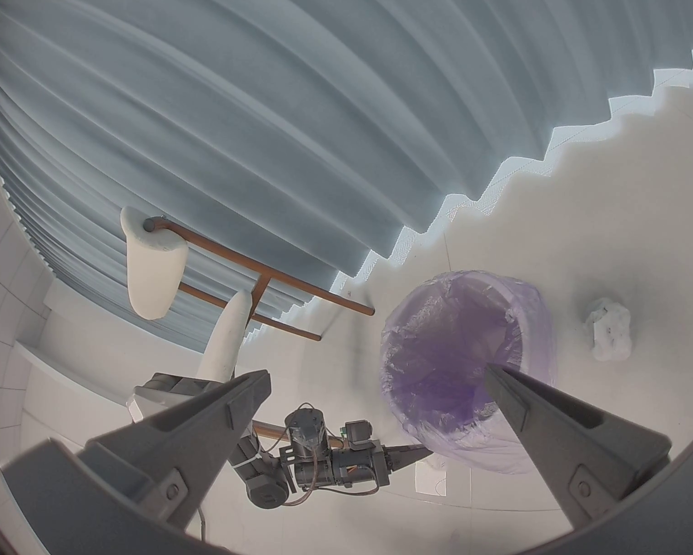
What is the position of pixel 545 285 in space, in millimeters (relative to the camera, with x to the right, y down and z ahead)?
(410, 24, 386)

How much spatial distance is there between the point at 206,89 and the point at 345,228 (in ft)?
1.903

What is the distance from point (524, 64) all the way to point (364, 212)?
62.1 centimetres

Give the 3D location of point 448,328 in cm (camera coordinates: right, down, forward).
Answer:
(14.9, 7.8, 32.7)

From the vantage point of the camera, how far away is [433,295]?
324 mm

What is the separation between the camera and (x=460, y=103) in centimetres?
44.8

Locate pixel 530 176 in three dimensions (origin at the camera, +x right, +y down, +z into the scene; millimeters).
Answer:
(509, -278, 497)

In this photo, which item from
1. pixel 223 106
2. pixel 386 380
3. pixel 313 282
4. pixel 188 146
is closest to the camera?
pixel 386 380

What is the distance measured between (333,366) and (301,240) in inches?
19.21

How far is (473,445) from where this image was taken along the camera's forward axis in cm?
20.6

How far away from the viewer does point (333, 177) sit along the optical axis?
26.80 inches

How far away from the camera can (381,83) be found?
0.383m

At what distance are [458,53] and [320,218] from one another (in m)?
0.659

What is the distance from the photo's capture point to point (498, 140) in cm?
49.8

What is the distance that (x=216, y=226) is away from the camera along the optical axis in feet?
2.801

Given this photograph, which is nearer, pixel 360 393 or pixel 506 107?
pixel 506 107

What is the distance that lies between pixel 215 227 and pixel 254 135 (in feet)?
1.412

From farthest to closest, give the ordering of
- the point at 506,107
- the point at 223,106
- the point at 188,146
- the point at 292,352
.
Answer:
the point at 292,352 → the point at 188,146 → the point at 223,106 → the point at 506,107

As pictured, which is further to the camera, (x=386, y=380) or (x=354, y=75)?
(x=354, y=75)

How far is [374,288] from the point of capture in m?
0.882

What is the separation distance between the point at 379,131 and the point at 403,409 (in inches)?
24.61

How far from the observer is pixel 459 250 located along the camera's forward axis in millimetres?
625

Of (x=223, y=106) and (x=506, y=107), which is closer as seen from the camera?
(x=506, y=107)
